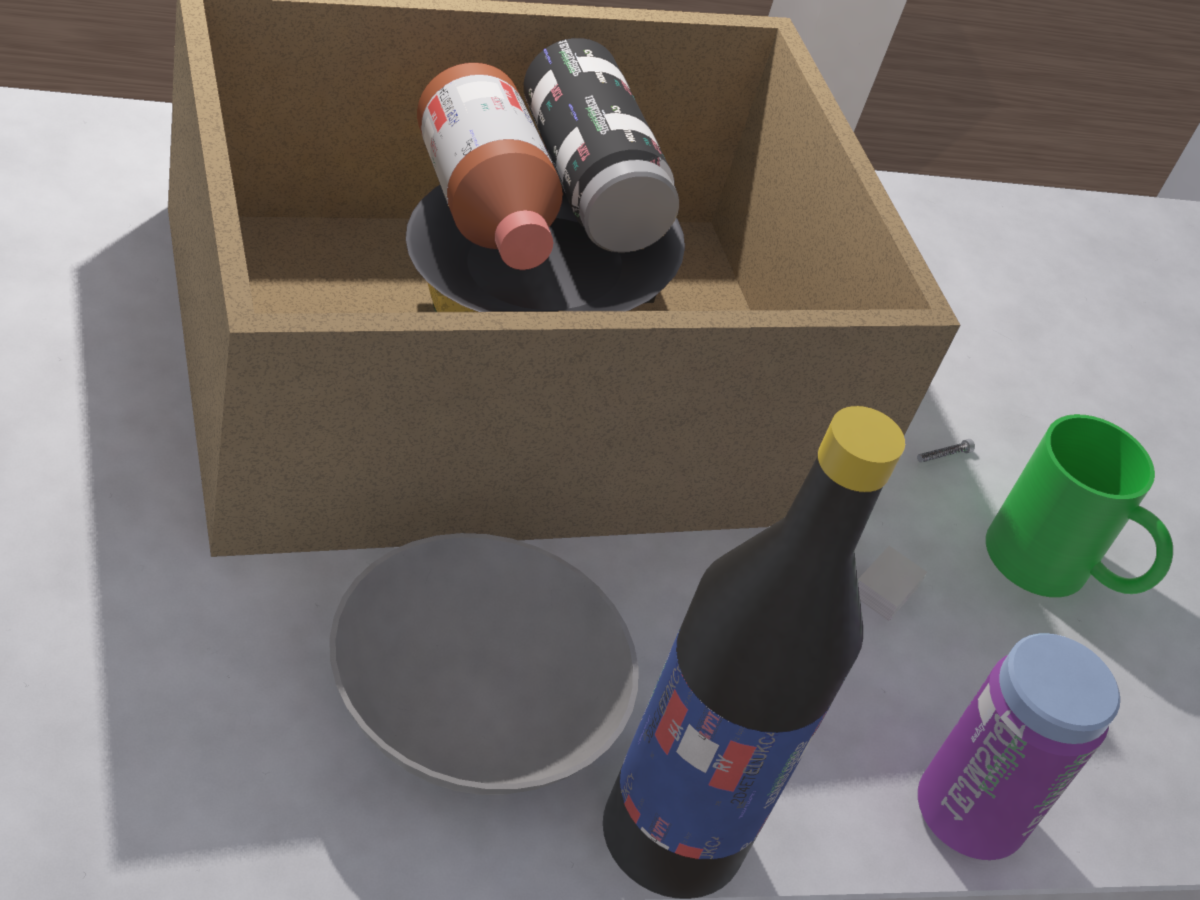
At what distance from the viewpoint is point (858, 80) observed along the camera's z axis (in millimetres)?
2301

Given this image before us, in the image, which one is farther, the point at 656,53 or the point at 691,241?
the point at 691,241

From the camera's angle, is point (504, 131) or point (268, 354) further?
point (504, 131)

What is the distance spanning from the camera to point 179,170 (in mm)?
1007

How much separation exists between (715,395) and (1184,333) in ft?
1.69

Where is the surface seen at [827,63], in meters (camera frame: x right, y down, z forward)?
(0.313, -0.532, 2.272)

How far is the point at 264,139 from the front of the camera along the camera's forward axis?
3.481ft

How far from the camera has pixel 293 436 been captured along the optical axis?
85.3 cm

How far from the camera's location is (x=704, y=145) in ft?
3.80

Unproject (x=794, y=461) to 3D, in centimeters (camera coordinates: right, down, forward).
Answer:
(11.5, 0.7, 97.5)

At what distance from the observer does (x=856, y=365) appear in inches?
36.35

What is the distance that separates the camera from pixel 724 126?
3.768 feet

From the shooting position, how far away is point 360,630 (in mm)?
860

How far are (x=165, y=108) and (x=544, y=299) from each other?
378mm

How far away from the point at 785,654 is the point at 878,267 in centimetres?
35.8

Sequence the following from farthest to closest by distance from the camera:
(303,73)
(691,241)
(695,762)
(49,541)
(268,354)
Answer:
1. (691,241)
2. (303,73)
3. (49,541)
4. (268,354)
5. (695,762)

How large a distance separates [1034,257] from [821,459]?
69.7 cm
